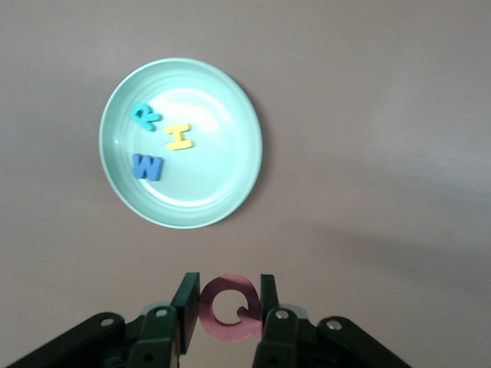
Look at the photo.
Could a parallel gripper set to 2.3 centimeters close around the blue letter near (x=147, y=166)? Answer yes or no.
no
Does the width of the mint green plate exceed 40 centimeters? Answer yes or no.
no
What's the depth to the mint green plate?
approx. 37.2 centimeters
What's the distance between the mint green plate near (x=209, y=178) and the blue letter near (x=147, y=166)?
approx. 8.0 centimeters
